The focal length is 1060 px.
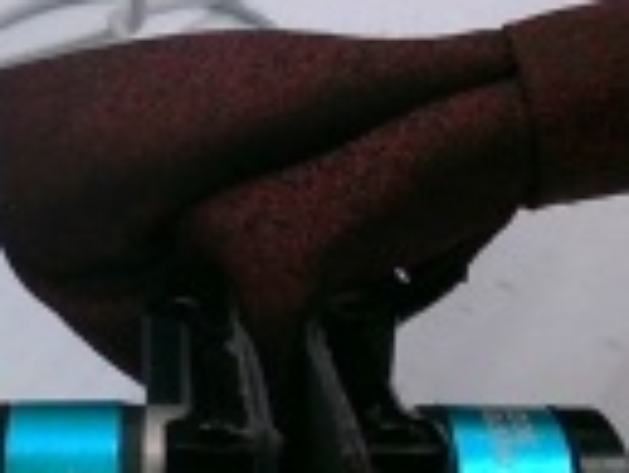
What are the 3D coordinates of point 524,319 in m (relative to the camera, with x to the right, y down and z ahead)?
(0.055, 0.023, 0.295)

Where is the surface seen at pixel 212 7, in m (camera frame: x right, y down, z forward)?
(-0.040, -0.086, 0.404)

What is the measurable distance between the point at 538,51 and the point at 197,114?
27 mm

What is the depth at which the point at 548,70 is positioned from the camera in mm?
87

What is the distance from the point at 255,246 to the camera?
0.088m

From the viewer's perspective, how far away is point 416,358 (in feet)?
0.924

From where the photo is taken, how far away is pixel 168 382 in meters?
0.086

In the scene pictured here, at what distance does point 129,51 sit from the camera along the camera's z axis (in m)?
0.093

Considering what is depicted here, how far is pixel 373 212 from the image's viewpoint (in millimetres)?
88

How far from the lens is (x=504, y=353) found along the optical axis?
0.938 ft

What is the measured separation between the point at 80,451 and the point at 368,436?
0.022 meters

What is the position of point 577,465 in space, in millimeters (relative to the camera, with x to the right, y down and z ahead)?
(20, 18, 83)

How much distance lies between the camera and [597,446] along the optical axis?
85 millimetres

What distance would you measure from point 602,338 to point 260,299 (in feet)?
0.716

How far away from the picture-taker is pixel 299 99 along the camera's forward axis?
8.7cm
